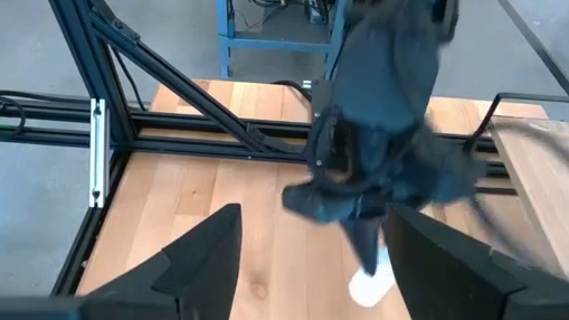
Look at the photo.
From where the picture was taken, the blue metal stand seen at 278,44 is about 191.9cm away.
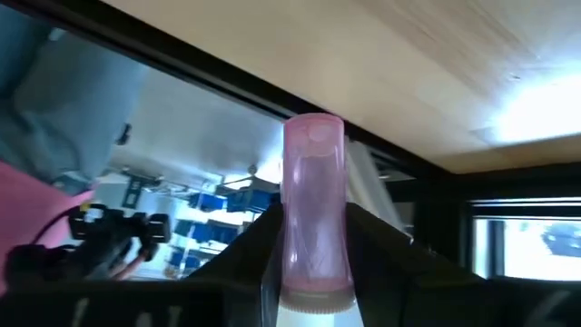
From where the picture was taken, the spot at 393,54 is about 11.1cm away.
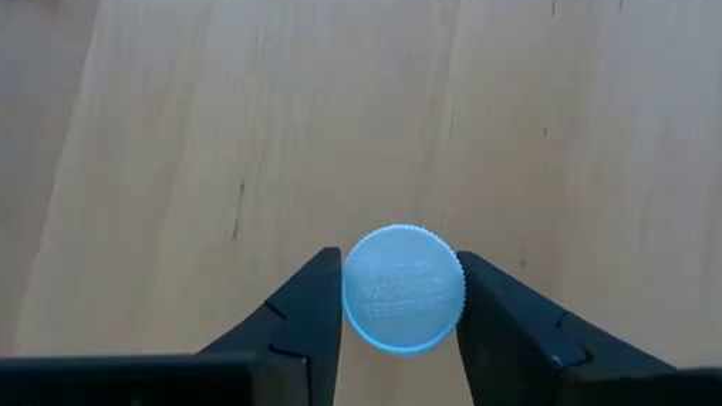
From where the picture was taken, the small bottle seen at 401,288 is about 9.6cm away.
